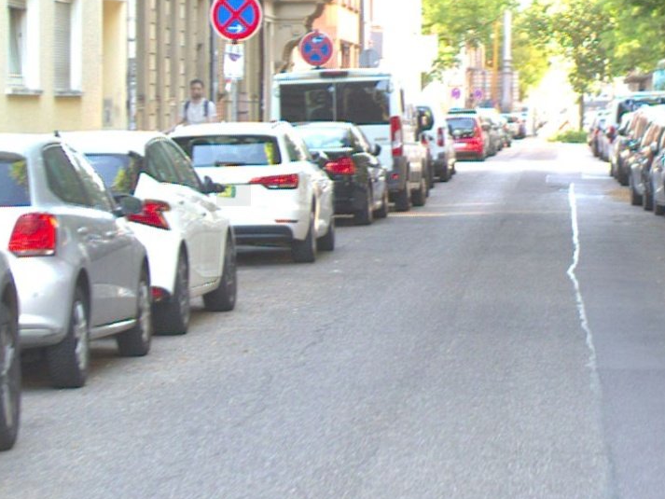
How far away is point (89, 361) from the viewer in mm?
17856

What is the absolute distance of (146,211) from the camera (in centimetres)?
1994

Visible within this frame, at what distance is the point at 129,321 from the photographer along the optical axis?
1867 centimetres

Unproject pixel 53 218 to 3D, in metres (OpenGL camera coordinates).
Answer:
(-1.55, 0.17, -17.78)

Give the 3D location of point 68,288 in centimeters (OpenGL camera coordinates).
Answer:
(-145, -22, -1762)

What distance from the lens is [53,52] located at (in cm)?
4142

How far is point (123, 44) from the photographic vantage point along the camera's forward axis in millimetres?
46049

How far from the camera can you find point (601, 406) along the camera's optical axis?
55.2ft

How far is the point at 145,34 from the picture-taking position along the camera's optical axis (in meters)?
49.6

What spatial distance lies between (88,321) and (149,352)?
3.03 metres

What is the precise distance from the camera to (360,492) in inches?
509

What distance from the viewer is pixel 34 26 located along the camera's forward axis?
3868 cm

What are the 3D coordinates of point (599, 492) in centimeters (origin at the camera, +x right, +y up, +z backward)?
(109, -99, -1309)
